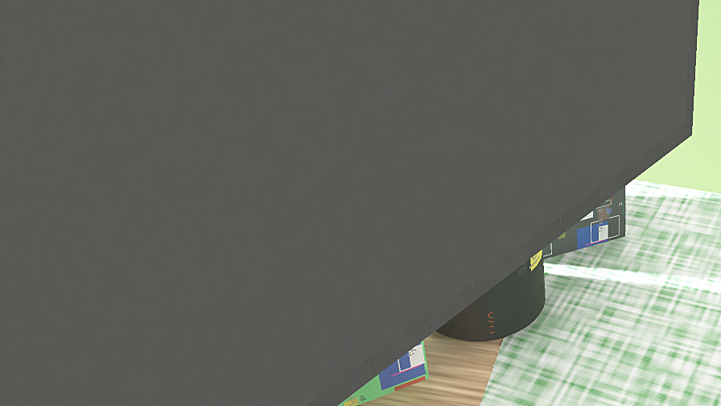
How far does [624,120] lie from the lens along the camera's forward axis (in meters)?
0.406

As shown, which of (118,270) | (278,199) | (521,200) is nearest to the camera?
(118,270)

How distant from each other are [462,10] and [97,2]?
0.138 m

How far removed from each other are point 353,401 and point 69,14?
36.7 centimetres

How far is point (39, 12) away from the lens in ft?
0.680

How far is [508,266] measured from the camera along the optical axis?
0.379 meters

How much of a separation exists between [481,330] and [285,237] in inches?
11.71

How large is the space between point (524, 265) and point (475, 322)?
1.92 inches

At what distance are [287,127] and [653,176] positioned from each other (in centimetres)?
198.5

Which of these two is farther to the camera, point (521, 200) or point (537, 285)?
point (537, 285)

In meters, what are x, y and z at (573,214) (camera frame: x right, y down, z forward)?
(0.100, 0.005, 0.402)

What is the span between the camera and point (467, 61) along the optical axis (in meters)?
0.318

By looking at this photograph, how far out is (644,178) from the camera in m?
2.111

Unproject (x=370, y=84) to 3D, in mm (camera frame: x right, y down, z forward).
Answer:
(3, -40, 288)

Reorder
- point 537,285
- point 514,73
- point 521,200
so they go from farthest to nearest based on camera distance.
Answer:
point 537,285, point 521,200, point 514,73

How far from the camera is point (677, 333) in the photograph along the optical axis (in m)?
0.546

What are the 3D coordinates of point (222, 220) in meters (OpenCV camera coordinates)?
(-0.042, 0.005, 0.264)

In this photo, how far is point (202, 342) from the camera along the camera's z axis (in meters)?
0.273

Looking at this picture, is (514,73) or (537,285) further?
(537,285)

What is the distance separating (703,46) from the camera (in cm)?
269.4

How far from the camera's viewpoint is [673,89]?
428 mm

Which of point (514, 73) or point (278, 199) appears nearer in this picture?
point (278, 199)

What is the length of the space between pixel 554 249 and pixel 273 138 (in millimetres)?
402
